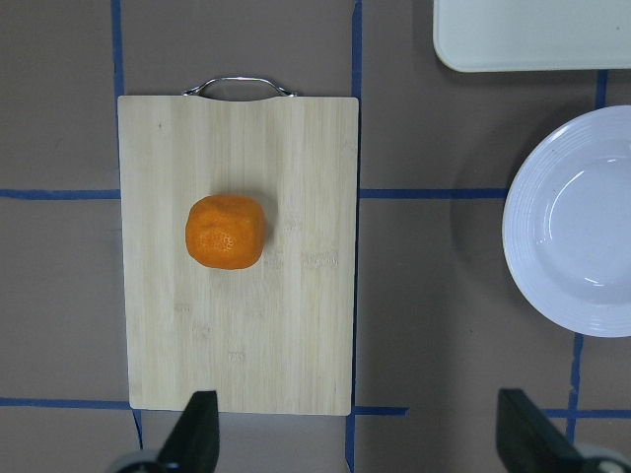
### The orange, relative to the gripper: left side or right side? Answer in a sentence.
It's left for the orange.

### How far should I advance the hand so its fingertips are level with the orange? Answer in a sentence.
The orange is 25.4 cm ahead.

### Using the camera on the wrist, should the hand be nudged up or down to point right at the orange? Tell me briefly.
Up, in the image.

